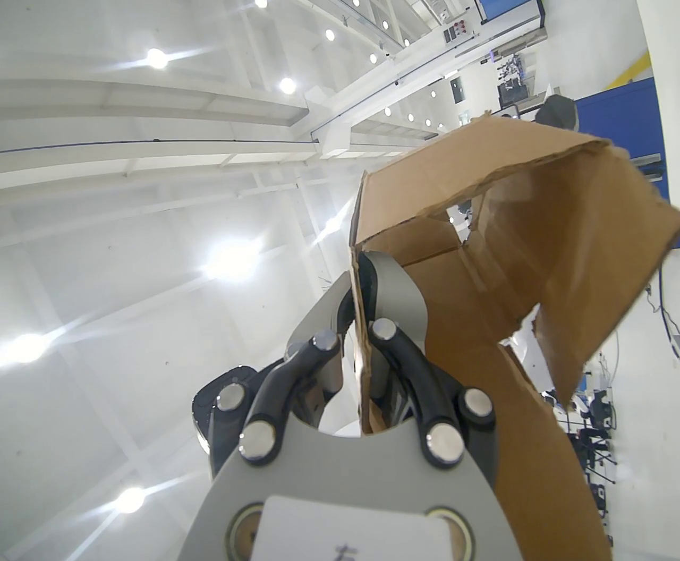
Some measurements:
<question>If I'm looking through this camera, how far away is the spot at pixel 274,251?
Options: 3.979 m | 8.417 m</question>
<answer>3.979 m</answer>
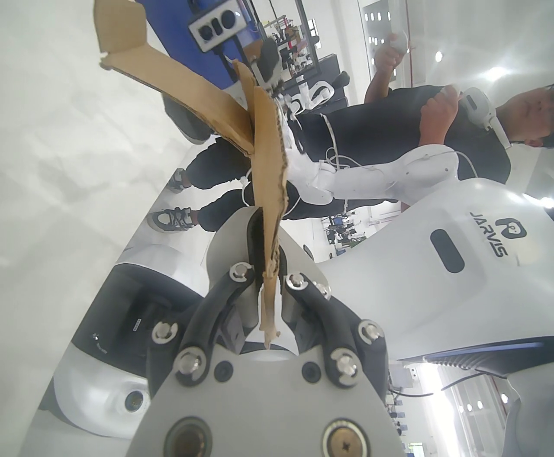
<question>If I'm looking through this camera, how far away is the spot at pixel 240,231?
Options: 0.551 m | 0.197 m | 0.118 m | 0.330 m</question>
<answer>0.118 m</answer>
